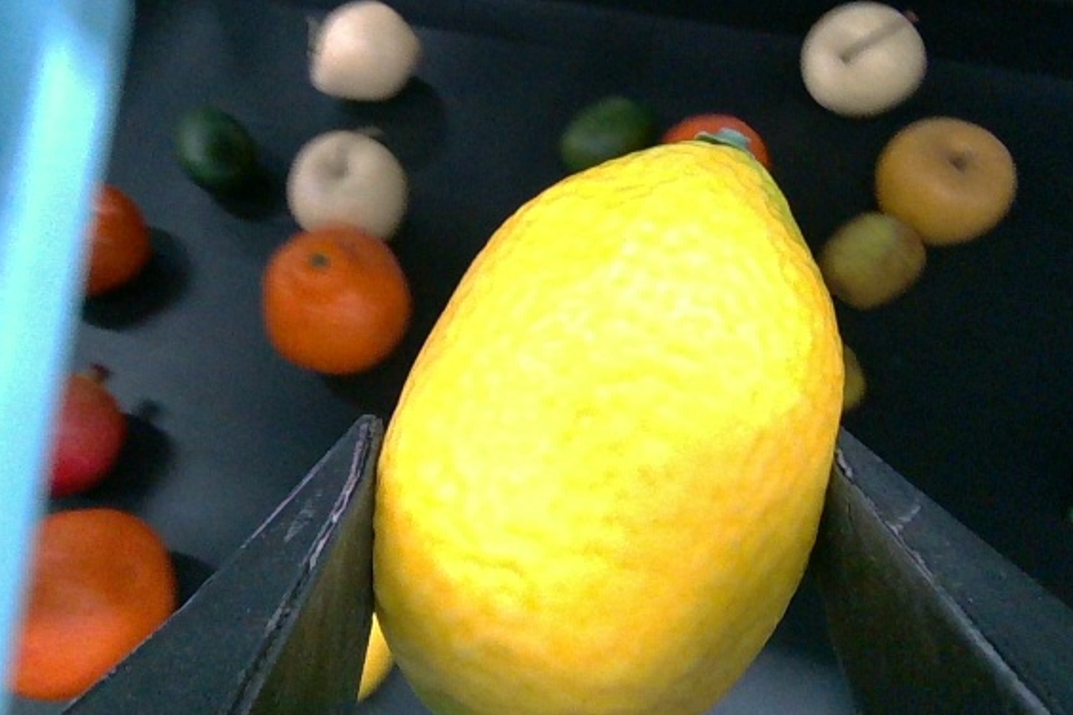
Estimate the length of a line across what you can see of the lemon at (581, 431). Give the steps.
Real size ~ 5.1 cm
Endpoints: (392, 417), (834, 451)
Size in the image = sqrt((834 - 392)**2 + (451 - 417)**2) = 443 px
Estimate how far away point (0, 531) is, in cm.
17.8
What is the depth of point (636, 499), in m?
0.07
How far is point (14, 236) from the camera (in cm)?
19.9
